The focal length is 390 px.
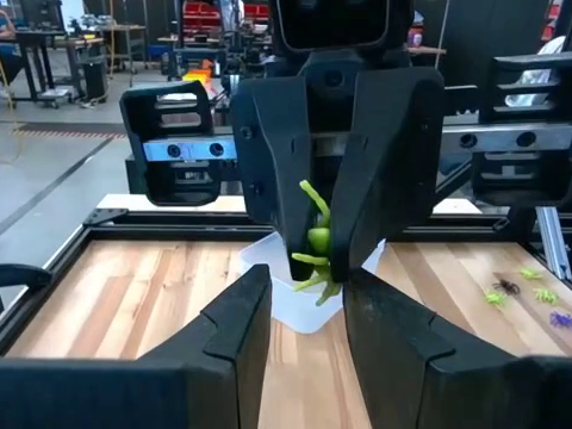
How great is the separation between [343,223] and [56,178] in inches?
146.44

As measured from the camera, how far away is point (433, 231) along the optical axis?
674 millimetres

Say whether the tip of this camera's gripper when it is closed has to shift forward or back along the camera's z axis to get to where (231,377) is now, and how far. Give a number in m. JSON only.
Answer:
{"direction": "back", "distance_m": 0.059}

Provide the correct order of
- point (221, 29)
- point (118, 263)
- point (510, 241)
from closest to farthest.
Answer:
point (118, 263) → point (510, 241) → point (221, 29)

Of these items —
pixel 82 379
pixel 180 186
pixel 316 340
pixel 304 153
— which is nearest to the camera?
pixel 82 379

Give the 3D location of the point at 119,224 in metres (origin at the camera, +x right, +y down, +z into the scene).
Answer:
(-0.291, 0.018, 0.666)

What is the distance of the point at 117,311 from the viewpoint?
1.587 feet

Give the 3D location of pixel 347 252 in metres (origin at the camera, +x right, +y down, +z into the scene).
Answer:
(0.015, 0.009, 0.098)

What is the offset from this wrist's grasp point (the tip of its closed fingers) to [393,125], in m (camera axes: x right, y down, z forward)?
(0.028, -0.049, 0.017)

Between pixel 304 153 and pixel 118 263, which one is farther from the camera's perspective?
pixel 118 263

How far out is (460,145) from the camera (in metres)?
0.149

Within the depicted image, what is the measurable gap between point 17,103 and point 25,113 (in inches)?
21.51

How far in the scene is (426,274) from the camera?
1.917 ft

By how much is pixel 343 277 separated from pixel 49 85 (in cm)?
658.3

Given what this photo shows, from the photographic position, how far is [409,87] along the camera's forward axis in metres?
0.130

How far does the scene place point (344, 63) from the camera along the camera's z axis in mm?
156

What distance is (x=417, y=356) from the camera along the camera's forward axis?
6.4cm

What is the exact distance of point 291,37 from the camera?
0.541 ft

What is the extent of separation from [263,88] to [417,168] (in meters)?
0.063

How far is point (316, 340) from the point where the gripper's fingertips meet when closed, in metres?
0.368

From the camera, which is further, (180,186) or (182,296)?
(182,296)

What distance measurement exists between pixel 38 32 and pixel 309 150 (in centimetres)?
637.9

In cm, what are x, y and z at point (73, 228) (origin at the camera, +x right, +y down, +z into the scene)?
(-139.9, 9.0, 248.6)

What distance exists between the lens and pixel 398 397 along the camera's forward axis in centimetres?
7.1

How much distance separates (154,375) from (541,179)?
0.571 ft

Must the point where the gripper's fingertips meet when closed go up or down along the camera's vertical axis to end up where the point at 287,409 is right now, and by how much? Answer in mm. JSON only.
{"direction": "down", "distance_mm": 168}

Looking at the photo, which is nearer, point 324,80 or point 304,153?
point 304,153
